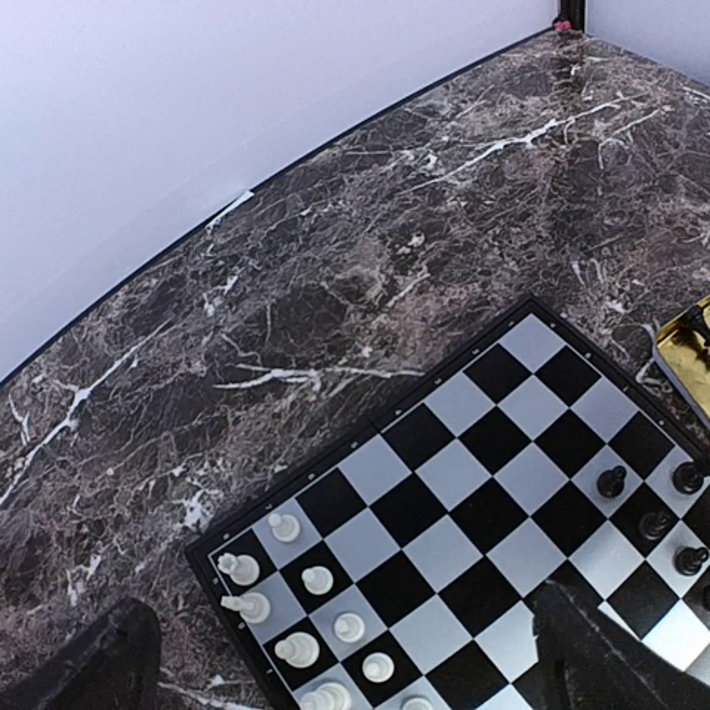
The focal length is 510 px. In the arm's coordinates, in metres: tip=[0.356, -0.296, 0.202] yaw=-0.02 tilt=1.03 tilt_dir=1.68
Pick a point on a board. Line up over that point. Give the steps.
Board: at (459, 502)
Going straight down, the gripper lands at: (414, 644)
Error right in the picture ≈ 0.028 m
Error up in the picture ≈ 0.077 m
Picture right, in the arm's axes = (cos(yaw), sin(yaw)) = (cos(-0.02), sin(-0.02)) = (1.000, -0.020)
Picture up, in the arm's axes = (-sin(yaw), cos(yaw)) = (0.020, 1.000)
Move = error right × picture right + error up × picture up = 0.028 × (1.000, -0.020) + 0.077 × (0.020, 1.000) = (0.030, 0.076) m
New position = tip + move = (0.356, -0.296) + (0.030, 0.076) = (0.386, -0.220) m
Length of the move = √(0.030² + 0.076²) = 0.082 m
Lined up before moving (within 0.02 m)? 0.082 ≥ 0.02, so no
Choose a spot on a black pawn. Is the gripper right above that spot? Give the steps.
Black pawn: at (610, 484)
Going straight down, the gripper lands at: (414, 644)
Error right in the picture ≈ 0.114 m
Error up in the picture ≈ 0.072 m
Picture right, in the arm's axes = (cos(yaw), sin(yaw)) = (cos(-0.02), sin(-0.02)) = (1.000, -0.020)
Picture up, in the arm's axes = (-sin(yaw), cos(yaw)) = (0.020, 1.000)
Move = error right × picture right + error up × picture up = 0.114 × (1.000, -0.020) + 0.072 × (0.020, 1.000) = (0.115, 0.070) m
New position = tip + move = (0.356, -0.296) + (0.115, 0.070) = (0.471, -0.226) m
Length of the move = √(0.115² + 0.070²) = 0.135 m
Lined up (within 0.02 m)? 0.135 ≥ 0.02, so no
